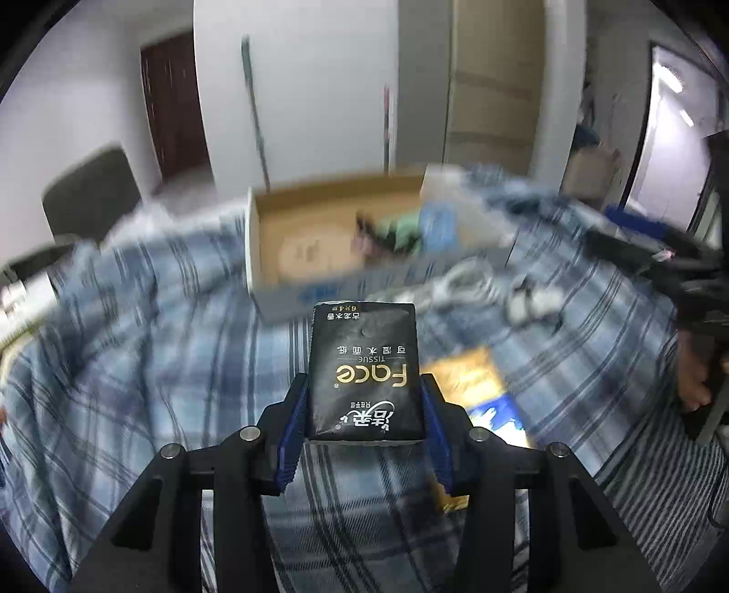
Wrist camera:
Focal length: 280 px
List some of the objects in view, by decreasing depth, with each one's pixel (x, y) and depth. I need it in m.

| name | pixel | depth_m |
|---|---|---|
| cardboard box | [273, 217] | 0.324 |
| blue plastic packet | [438, 221] | 0.256 |
| white cable | [470, 280] | 0.234 |
| small white object | [521, 307] | 0.203 |
| yellow and blue packet | [470, 379] | 0.147 |

